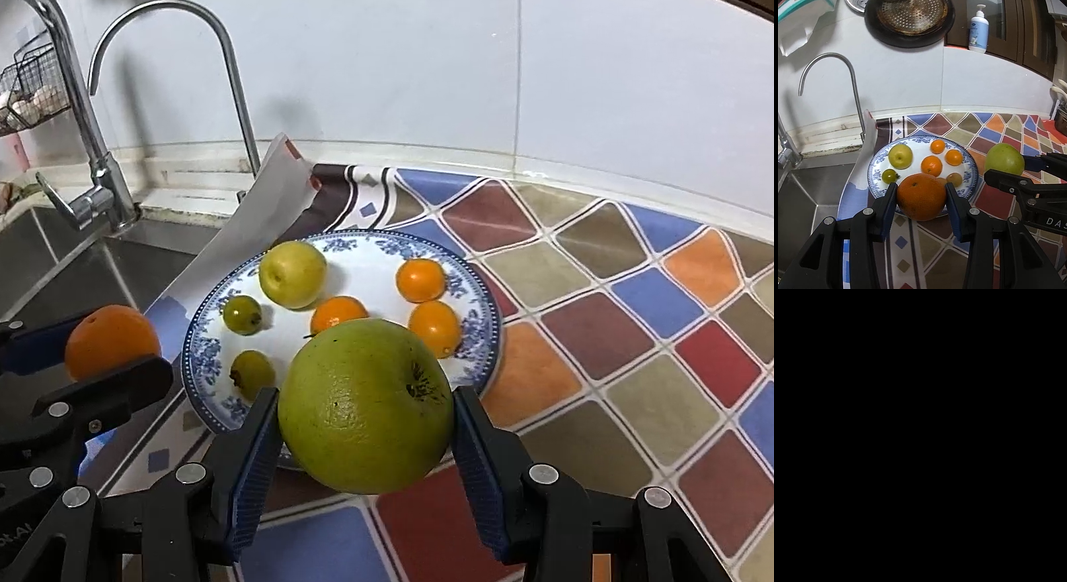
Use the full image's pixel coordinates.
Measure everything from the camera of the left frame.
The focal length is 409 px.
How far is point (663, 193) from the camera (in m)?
0.297
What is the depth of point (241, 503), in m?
0.073
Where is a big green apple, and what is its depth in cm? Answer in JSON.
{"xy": [365, 407], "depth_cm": 9.1}
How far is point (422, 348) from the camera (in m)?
0.108
